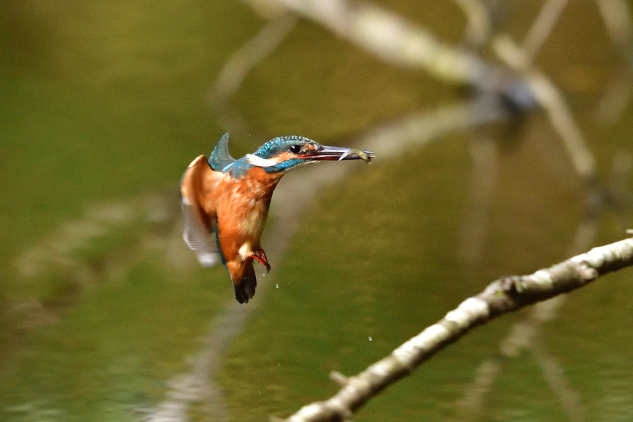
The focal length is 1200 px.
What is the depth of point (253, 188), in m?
0.597
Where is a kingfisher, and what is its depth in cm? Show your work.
Pixel: (243, 202)
Edges: (198, 257), (298, 137)
Size in pixels = √((298 − 198)² + (257 − 137)²) = 156 px
True size ≈ 7.8 cm
Depth = focal length × true size ÷ size in pixels = 1200 × 7.8 ÷ 156 = 60.0 cm
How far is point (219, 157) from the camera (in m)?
0.646
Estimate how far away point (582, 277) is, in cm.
76.9
